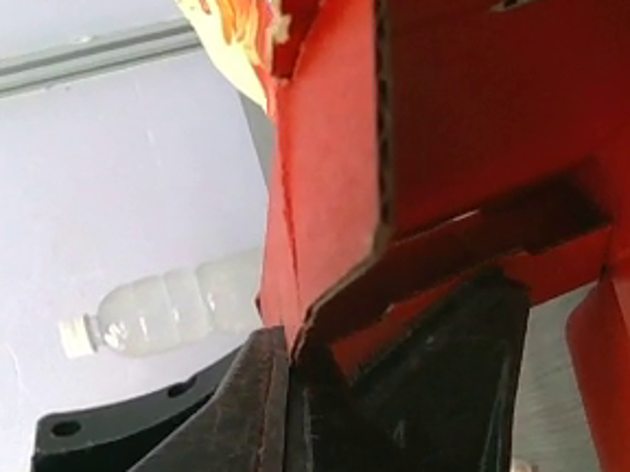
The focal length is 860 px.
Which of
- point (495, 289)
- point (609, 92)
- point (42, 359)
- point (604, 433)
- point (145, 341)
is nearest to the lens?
point (609, 92)

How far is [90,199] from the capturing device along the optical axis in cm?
91.1

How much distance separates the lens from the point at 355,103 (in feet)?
0.265

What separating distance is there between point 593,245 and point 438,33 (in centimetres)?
10.5

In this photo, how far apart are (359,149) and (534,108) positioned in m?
0.059

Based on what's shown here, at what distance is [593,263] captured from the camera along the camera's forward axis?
7.51 inches

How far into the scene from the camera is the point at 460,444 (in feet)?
0.596

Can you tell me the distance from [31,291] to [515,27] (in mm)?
849

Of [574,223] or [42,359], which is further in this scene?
[42,359]

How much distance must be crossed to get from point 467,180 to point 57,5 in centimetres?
78.4

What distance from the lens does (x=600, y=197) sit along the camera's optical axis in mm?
183

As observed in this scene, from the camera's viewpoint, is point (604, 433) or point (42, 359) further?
point (42, 359)

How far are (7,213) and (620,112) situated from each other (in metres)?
0.837

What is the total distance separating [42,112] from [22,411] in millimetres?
320

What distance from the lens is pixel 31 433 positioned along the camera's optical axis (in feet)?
2.786

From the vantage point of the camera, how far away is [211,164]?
0.933 metres

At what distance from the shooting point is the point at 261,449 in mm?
93

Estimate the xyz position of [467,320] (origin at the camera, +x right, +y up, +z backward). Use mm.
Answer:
(31, -17, -177)

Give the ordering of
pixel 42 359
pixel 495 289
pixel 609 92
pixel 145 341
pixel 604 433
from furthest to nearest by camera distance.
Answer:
pixel 42 359
pixel 145 341
pixel 604 433
pixel 495 289
pixel 609 92

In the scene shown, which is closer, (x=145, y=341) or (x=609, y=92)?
(x=609, y=92)

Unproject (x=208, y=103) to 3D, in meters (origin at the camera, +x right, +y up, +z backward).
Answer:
(-0.117, 0.146, -0.949)

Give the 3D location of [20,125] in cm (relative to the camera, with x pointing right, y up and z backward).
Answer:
(-31.8, 11.9, -92.3)

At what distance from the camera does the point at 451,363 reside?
0.178 meters
